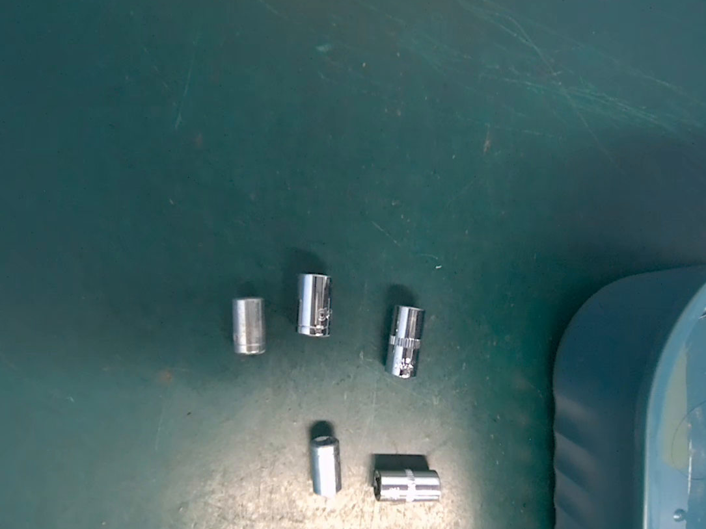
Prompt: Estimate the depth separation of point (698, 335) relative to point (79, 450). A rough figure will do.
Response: 4 cm farther.

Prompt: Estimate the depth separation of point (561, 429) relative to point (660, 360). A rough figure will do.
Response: 5 cm farther.

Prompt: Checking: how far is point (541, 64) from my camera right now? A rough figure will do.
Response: Maybe 18 cm.

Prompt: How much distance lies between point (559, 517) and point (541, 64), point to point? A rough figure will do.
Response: approx 18 cm

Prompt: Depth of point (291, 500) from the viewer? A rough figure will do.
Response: Somewhere near 17 cm.

